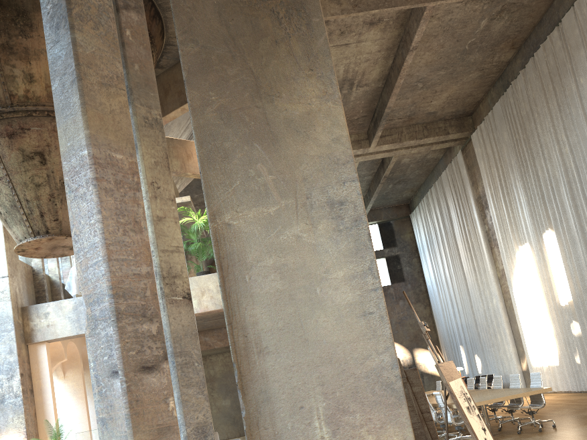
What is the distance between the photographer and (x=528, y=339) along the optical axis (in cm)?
1779

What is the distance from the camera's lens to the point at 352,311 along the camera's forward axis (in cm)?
396

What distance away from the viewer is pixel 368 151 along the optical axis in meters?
20.0

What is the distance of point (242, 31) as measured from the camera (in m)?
4.54

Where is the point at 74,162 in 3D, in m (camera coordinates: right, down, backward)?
(-1.26, -0.33, -3.49)

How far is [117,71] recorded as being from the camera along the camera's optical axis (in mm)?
3757

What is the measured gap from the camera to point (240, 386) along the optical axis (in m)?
3.79

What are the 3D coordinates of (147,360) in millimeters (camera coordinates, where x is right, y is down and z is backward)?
(-804, 772, -3188)

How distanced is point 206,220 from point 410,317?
17.0m

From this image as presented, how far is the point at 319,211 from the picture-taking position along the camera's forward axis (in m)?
4.16

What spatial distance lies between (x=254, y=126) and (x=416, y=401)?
10.6 feet

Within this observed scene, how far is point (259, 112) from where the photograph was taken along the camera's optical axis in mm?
4354

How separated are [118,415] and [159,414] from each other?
22 cm

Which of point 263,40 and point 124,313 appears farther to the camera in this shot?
point 263,40

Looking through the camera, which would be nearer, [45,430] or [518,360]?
[45,430]

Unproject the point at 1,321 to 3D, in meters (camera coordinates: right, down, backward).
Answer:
(-5.25, 1.83, -10.54)

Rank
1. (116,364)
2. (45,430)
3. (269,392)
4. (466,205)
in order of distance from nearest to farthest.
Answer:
(116,364) < (269,392) < (45,430) < (466,205)

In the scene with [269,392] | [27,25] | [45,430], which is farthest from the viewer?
[45,430]

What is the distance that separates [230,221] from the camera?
162 inches

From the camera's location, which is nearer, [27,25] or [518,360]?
[27,25]

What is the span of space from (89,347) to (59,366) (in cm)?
1033

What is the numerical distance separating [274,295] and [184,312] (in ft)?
4.76

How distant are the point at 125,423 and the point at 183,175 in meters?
8.15
